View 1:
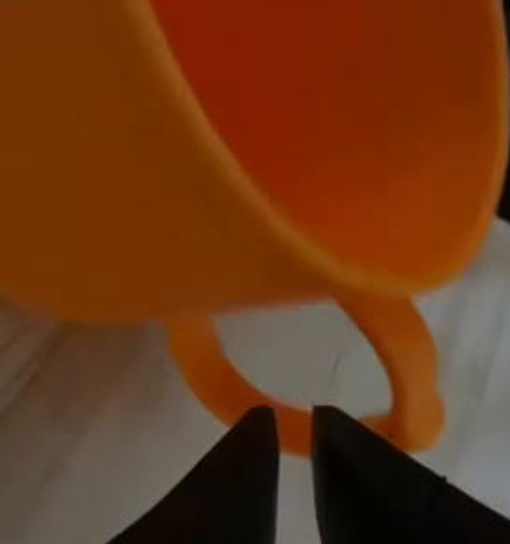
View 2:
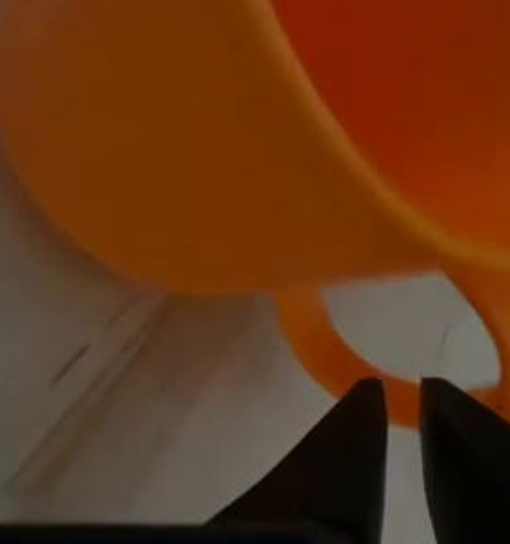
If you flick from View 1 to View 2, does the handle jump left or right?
right
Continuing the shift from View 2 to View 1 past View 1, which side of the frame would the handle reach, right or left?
left
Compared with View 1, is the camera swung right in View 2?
no
